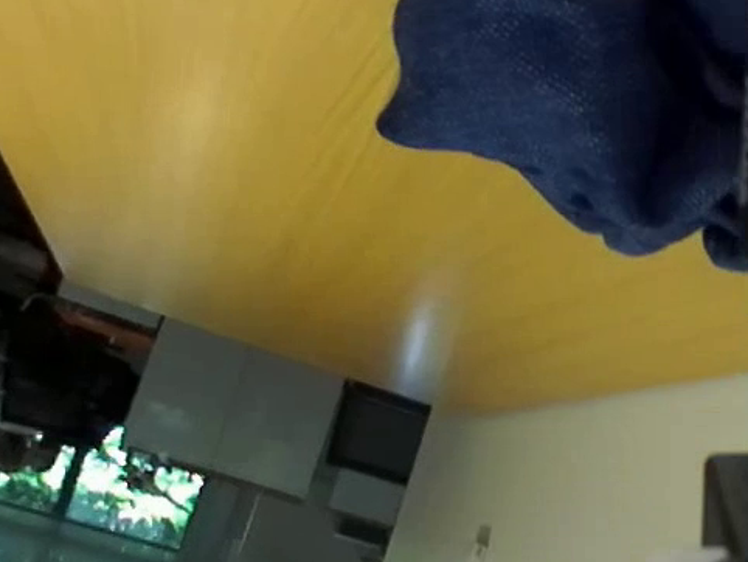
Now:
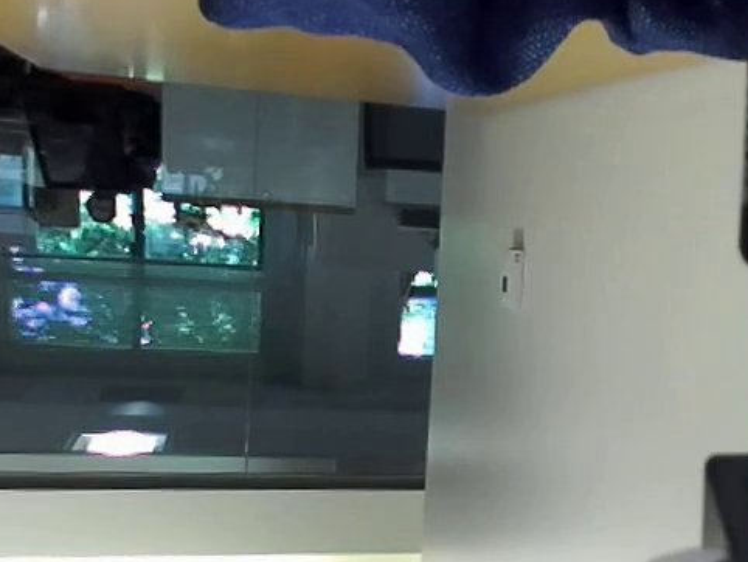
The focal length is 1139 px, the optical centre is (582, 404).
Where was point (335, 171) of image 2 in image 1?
[289, 464]
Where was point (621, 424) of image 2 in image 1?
out of view
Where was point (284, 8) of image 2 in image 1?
[468, 130]
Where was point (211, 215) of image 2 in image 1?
[160, 474]
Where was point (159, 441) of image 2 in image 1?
out of view
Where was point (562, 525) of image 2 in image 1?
out of view
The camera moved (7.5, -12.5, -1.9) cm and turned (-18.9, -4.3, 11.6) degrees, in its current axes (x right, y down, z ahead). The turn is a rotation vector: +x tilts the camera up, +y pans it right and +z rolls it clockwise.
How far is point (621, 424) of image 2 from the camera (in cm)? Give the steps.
Match in image 1: out of view, so can't triangulate
Depth by eye ≈ 170.6 cm
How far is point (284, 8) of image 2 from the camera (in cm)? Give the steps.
Match in image 1: (468, 130)
Lens distortion: small
Without the rotation = (468, 130) rotated by (18.9, 4.3, -11.6) degrees = (442, -287)
Shift in y = -287 - 8 = -295 px
Pixels from centre = -287 - 404 = -691 px
Depth = (focal length · move down - pixels from centre · move ahead) / shift = (1139 · (-12.5) - (-691) · (-1.9)) / (-295) = (-14237.5 - 1312.9) / (-295) = -15550.4 / (-295) = 52.7 cm
